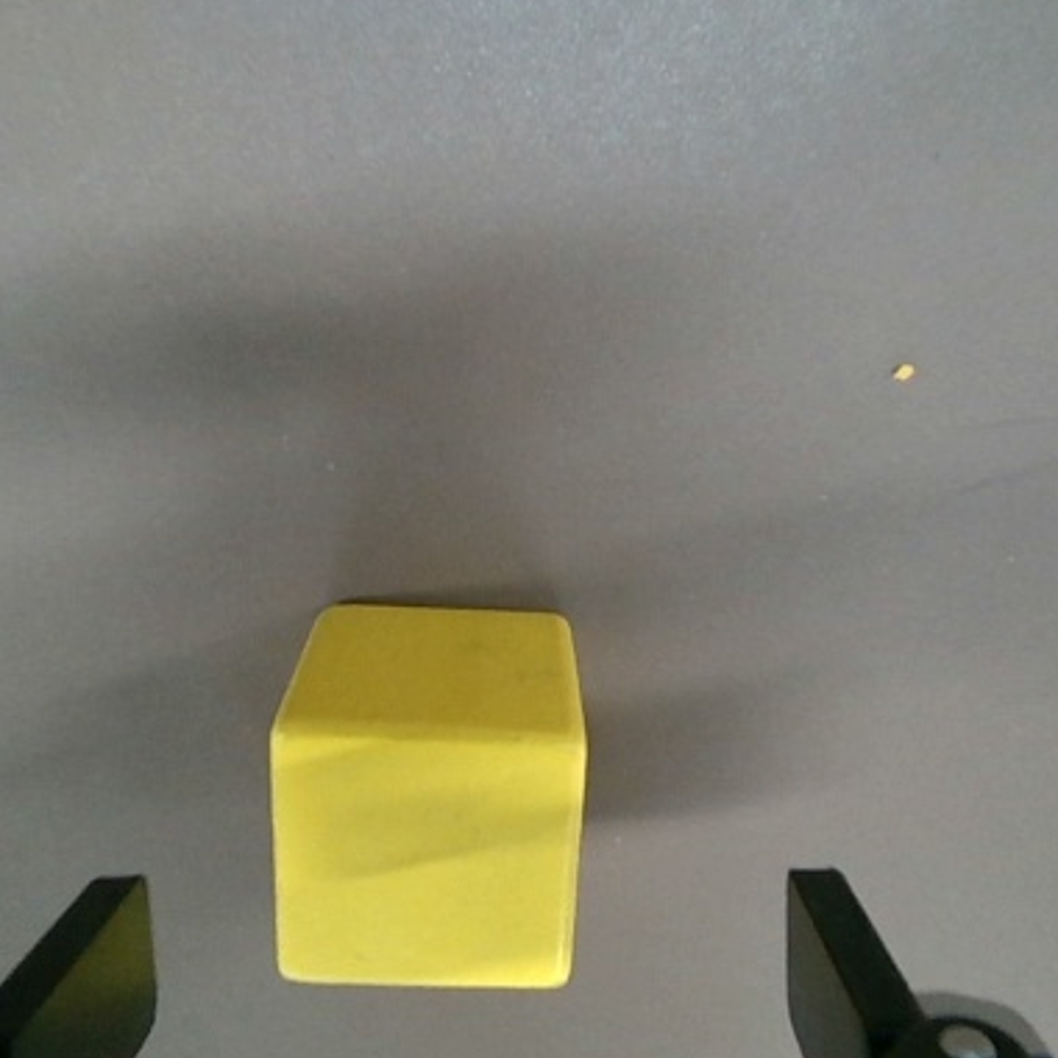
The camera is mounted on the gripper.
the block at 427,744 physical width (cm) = 5
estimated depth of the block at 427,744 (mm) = 175
